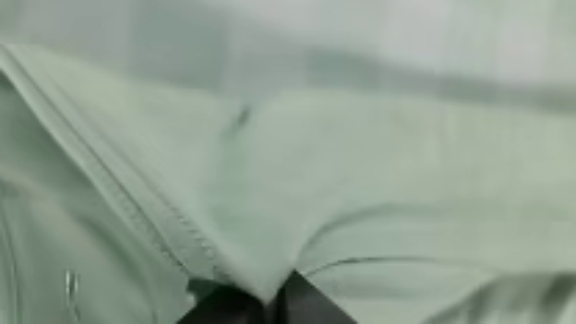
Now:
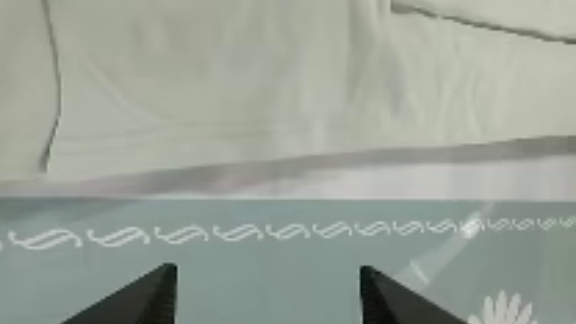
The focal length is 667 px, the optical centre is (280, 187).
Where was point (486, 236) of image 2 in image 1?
out of view
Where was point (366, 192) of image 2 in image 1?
out of view
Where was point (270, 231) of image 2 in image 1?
out of view
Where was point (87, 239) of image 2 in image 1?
out of view
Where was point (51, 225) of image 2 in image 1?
out of view
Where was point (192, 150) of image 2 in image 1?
out of view
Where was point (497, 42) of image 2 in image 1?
out of view
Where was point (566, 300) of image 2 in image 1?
out of view
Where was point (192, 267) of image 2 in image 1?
out of view
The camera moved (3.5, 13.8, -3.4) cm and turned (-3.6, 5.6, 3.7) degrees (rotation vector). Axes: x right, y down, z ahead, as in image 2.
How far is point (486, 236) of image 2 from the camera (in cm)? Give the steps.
Match in image 1: out of view, so can't triangulate
Estimated depth ≈ 50.1 cm
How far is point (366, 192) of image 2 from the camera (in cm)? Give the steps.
Match in image 1: out of view, so can't triangulate
Estimated depth ≈ 41.8 cm
